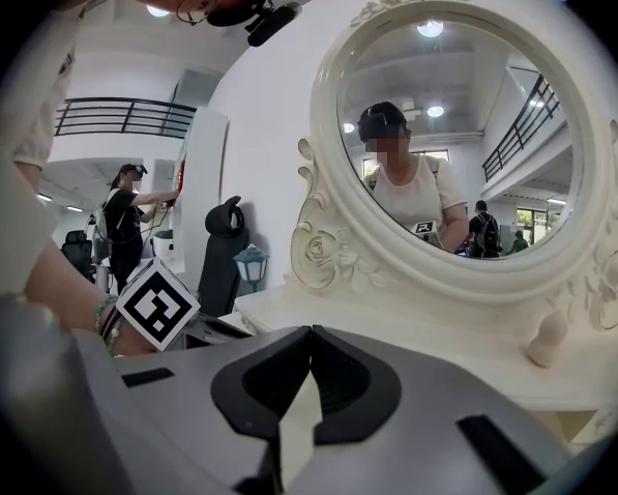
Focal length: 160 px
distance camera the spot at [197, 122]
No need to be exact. Roughly 78 cm from the viewpoint.
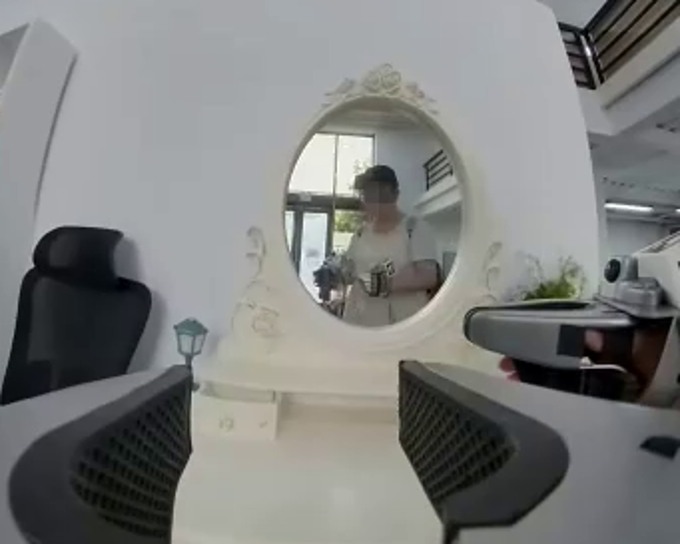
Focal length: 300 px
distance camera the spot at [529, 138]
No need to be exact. Roughly 75 cm from the viewpoint.
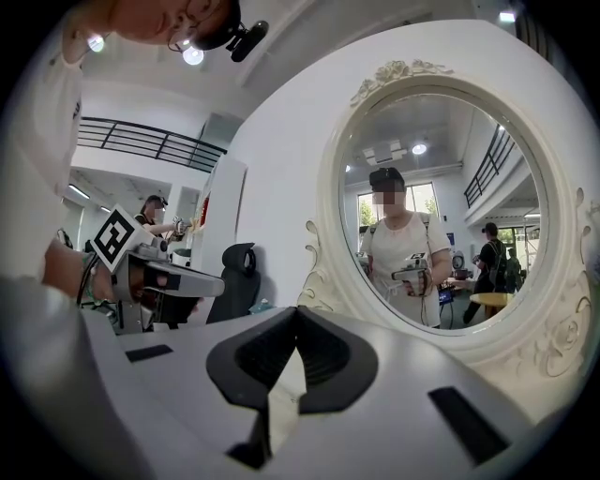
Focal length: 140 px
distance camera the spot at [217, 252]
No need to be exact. Roughly 99 cm from the viewpoint.
